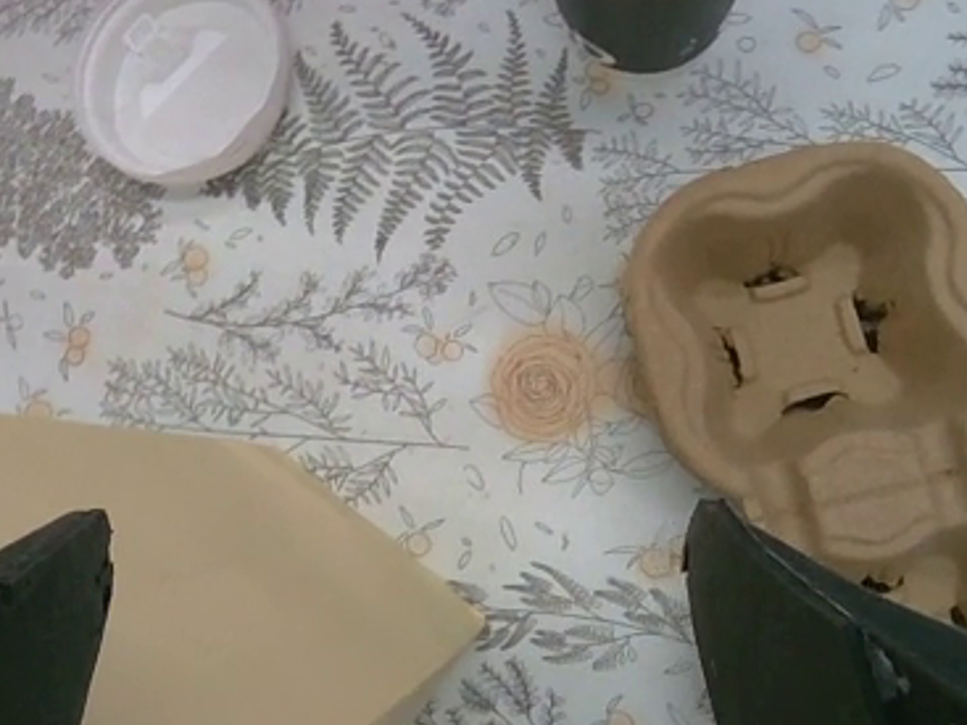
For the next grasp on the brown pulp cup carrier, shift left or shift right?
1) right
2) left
1

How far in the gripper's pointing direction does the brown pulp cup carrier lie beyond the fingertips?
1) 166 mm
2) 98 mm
1

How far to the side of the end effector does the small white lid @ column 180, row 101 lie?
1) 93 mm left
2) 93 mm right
1

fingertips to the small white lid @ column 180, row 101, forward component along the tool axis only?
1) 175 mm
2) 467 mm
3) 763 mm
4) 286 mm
4

